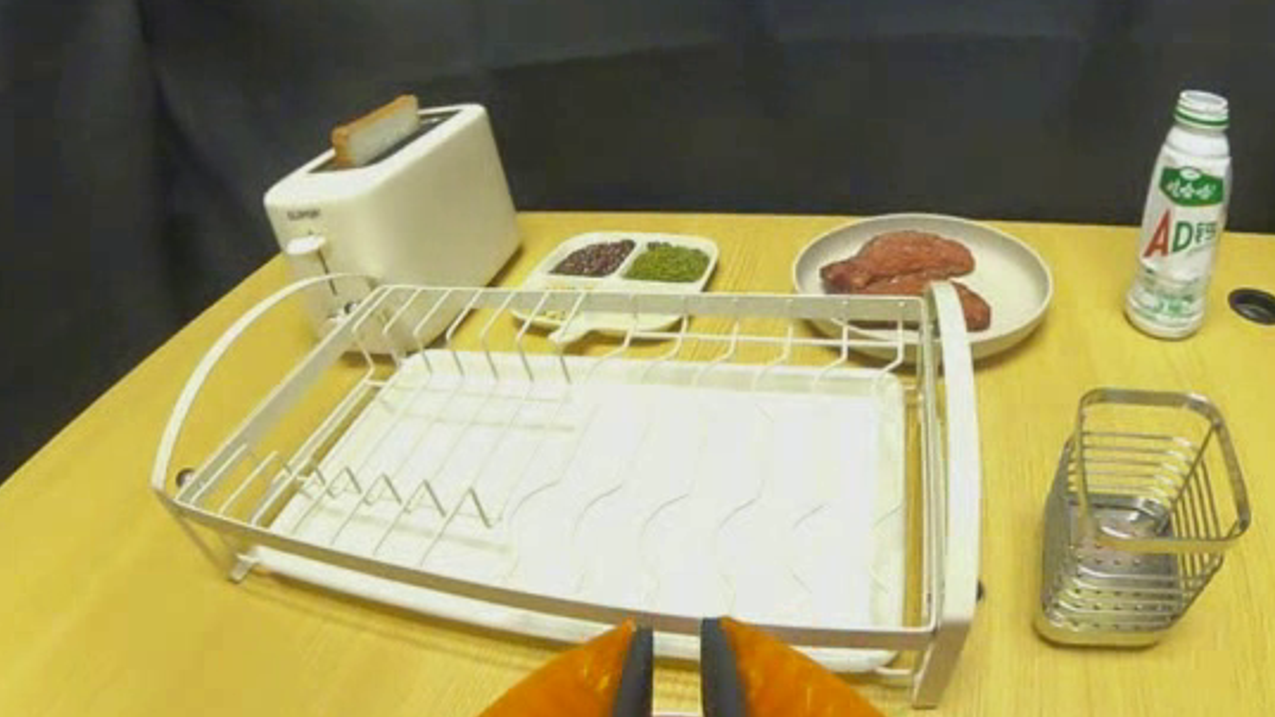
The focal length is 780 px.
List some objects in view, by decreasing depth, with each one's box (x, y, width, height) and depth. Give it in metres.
1. brown meat: [822, 230, 154, 64]; 0.607 m
2. white toaster: [264, 104, 258, 247]; 0.587 m
3. white round plate: [793, 214, 261, 147]; 0.562 m
4. white dish rack: [152, 285, 829, 423]; 0.447 m
5. white and green bottle: [1125, 90, 107, 250]; 0.427 m
6. white divided tray: [247, 351, 660, 292]; 0.405 m
7. metal wire basket: [1038, 389, 213, 257]; 0.328 m

